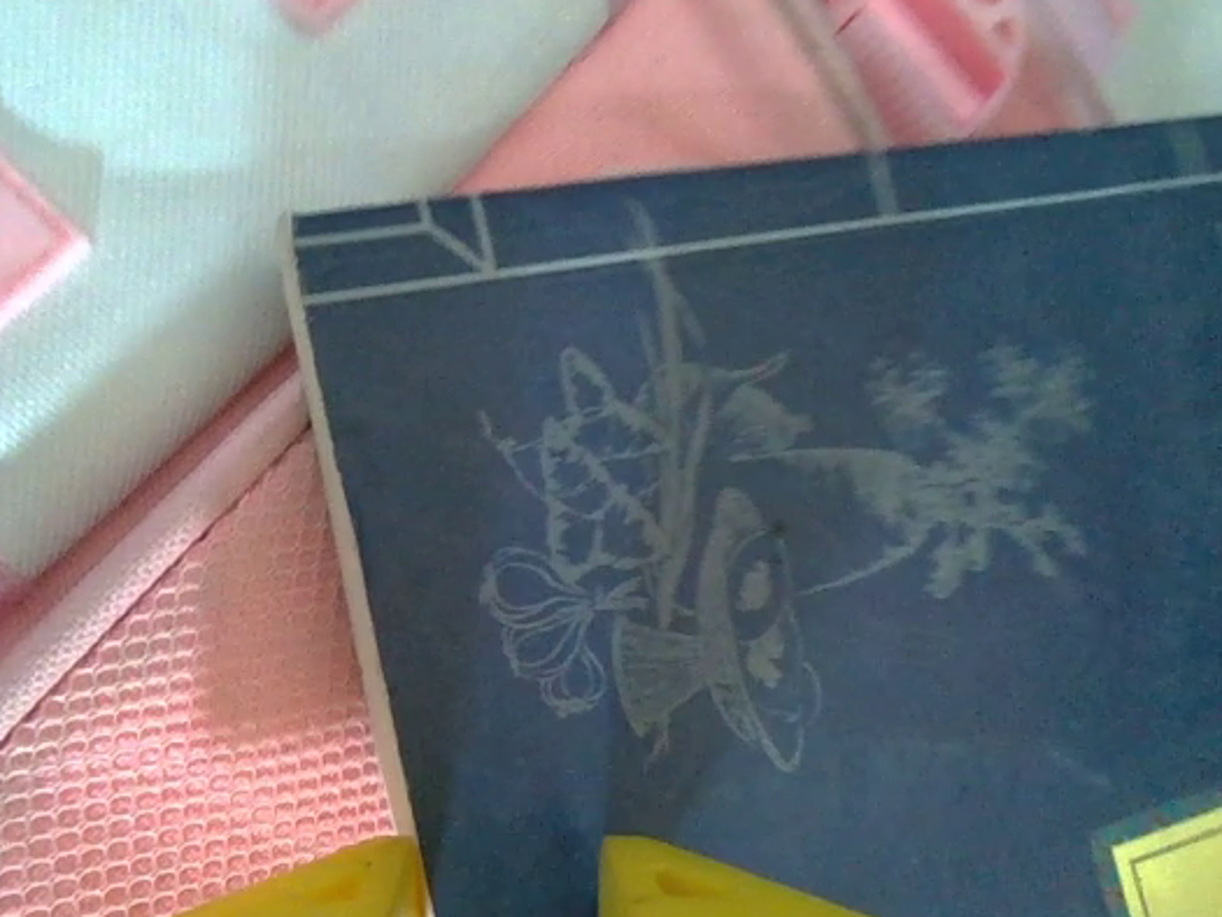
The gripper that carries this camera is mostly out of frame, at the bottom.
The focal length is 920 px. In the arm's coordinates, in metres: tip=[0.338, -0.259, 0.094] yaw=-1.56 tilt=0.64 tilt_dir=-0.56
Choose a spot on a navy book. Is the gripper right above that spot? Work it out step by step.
Navy book: pixel (787, 499)
Going straight down, the gripper lands at: (509, 881)
Gap right in the image ≈ 0.030 m
Gap up in the image ≈ 0.040 m
Image right, in the arm's axes = (cos(yaw), sin(yaw)) = (cos(-1.56), sin(-1.56)) = (0.011, -1.000)
Image up, in the arm's axes = (-sin(yaw), cos(yaw)) = (1.000, 0.011)
Move = gap right * image right + gap up * image up = 0.030 * (0.011, -1.000) + 0.040 * (1.000, 0.011) = (0.040, -0.030) m
Target = tip + move = (0.338, -0.259) + (0.040, -0.030) = (0.378, -0.289) m
Distance to move = sqrt(0.040^2 + (-0.030)^2) = 0.050 m
Lined up (within 0.02 m)? 0.050 >= 0.02, so no
